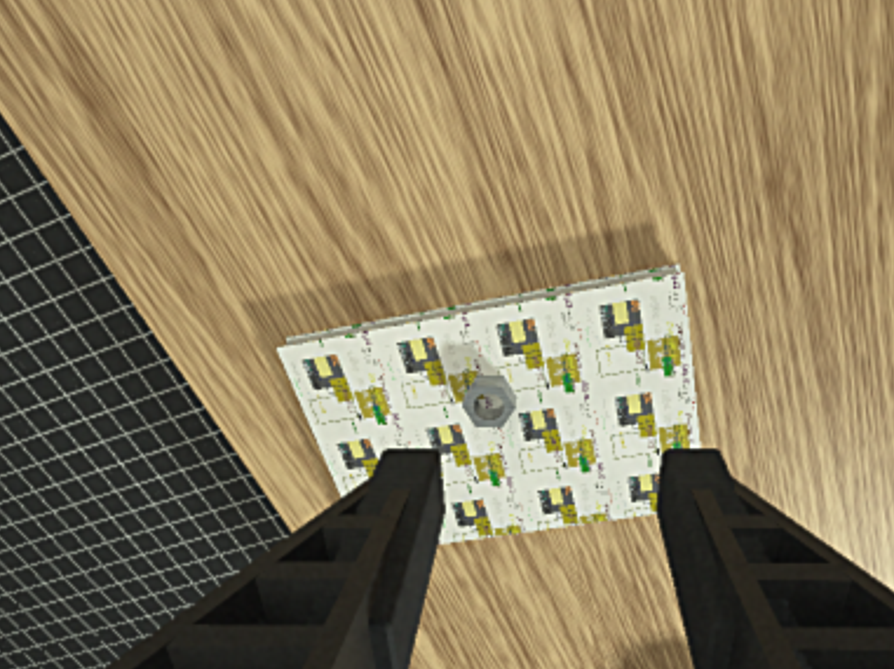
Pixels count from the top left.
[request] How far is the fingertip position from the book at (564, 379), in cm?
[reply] That's about 26.2 cm.
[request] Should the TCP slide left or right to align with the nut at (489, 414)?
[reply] It's left for the nut at (489, 414).
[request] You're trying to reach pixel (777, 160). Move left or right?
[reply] right
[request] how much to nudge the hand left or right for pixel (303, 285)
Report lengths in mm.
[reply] It comes to 133 mm left.
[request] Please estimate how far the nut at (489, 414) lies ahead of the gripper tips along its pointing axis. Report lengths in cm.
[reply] Estimated 23.8 cm.
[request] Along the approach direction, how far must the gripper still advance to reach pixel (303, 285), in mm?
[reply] Around 259 mm to go.
